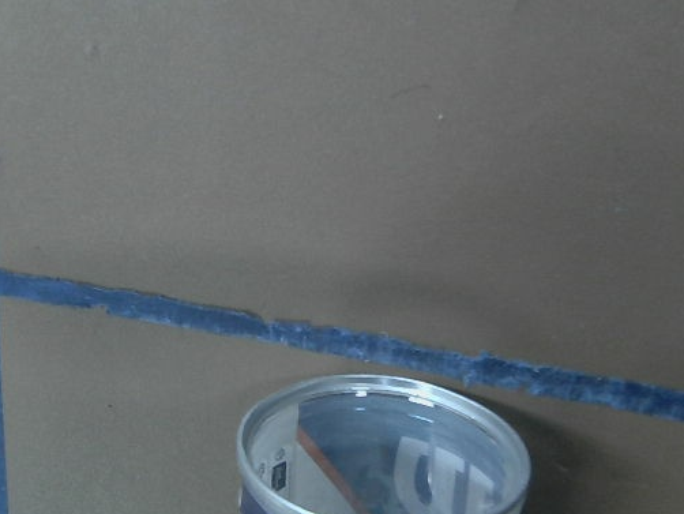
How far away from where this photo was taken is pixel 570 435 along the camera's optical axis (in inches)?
7.75

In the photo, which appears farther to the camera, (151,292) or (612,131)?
(151,292)

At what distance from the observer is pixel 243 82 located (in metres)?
0.188

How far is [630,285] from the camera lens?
18.4 centimetres

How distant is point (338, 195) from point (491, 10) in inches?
2.56

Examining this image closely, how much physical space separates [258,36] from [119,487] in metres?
0.165

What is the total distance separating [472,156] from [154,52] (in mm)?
98

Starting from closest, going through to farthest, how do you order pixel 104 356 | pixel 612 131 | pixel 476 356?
1. pixel 612 131
2. pixel 476 356
3. pixel 104 356

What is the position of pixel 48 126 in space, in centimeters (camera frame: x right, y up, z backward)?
(-9.3, 4.1, -20.0)

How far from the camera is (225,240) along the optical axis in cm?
20.0

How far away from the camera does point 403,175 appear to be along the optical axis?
0.187 metres

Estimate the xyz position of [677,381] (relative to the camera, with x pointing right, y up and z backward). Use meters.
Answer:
(0.099, -0.037, -0.189)

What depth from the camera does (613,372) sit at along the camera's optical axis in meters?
0.191

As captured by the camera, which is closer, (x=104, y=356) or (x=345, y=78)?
(x=345, y=78)

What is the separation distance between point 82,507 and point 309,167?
157 millimetres

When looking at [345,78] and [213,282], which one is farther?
[213,282]

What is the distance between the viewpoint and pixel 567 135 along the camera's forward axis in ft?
0.584

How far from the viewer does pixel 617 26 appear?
17.0 cm

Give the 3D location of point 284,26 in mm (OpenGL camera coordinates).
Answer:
(-16, 65, -183)

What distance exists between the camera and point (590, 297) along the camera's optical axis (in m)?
0.187

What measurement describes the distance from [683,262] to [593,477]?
0.072 m

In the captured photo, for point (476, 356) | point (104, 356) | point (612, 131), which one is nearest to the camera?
point (612, 131)

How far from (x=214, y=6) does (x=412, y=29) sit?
57 millimetres
